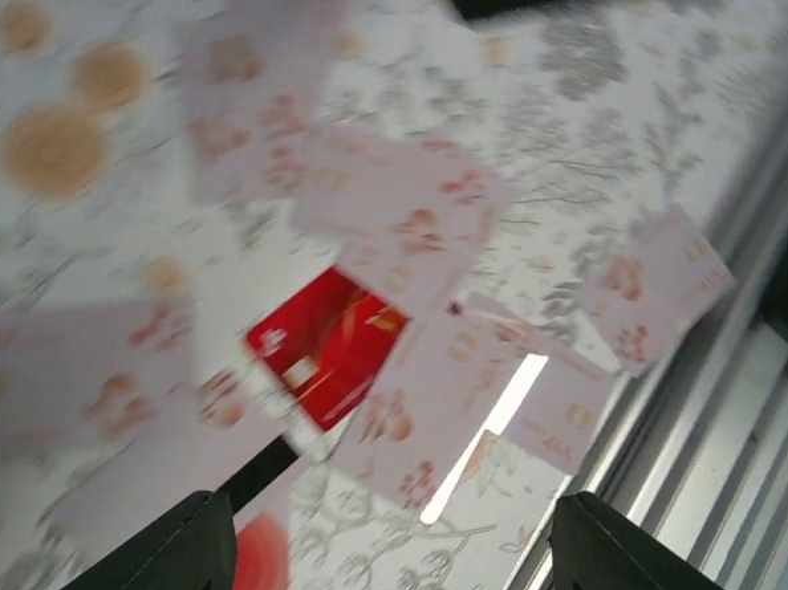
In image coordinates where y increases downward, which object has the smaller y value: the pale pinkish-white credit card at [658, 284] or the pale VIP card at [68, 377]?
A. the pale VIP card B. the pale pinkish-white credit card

B.

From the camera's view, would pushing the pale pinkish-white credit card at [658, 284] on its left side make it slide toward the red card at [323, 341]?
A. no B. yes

A.

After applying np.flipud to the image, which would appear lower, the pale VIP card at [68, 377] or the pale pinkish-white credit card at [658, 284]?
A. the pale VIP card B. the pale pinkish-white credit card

B.

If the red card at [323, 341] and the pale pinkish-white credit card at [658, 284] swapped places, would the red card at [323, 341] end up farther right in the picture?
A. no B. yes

B.

